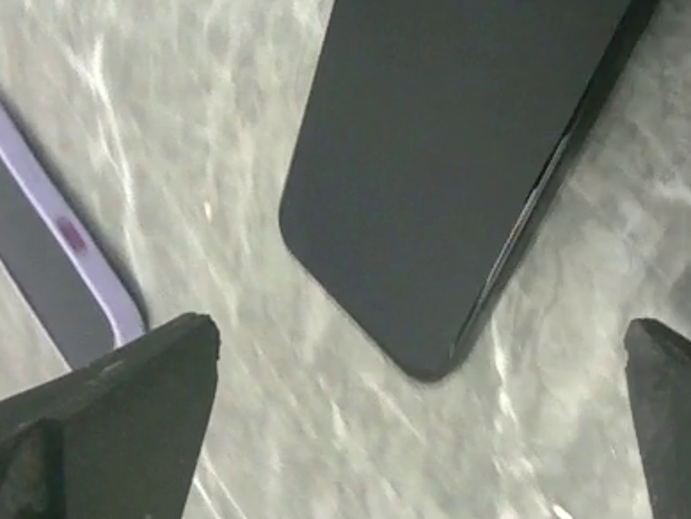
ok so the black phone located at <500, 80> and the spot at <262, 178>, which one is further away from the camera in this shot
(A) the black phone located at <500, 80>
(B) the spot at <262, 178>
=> B
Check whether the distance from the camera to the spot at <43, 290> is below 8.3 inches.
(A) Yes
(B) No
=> B
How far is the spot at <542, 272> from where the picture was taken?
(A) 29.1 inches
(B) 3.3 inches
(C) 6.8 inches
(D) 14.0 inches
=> C
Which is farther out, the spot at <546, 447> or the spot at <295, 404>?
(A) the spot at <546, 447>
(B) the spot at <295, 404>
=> B
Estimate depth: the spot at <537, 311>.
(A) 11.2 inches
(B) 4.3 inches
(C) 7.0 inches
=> C
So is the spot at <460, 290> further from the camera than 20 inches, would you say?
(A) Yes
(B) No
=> B
